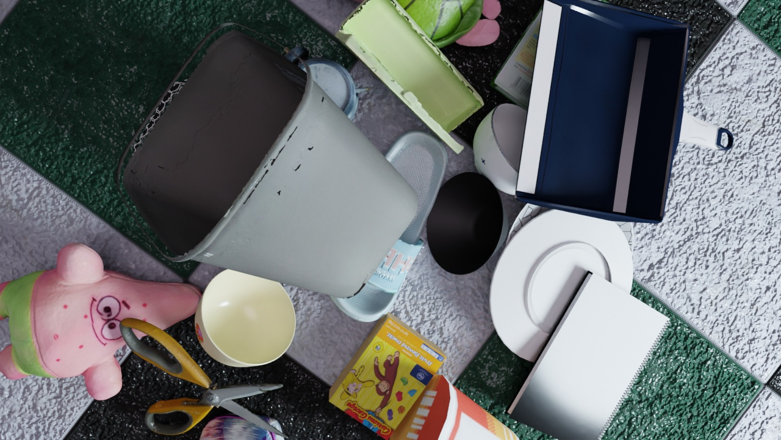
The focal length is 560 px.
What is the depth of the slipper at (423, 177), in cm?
67.9
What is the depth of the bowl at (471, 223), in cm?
68.6
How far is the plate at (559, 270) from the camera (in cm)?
70.2
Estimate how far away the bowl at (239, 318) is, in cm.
66.4
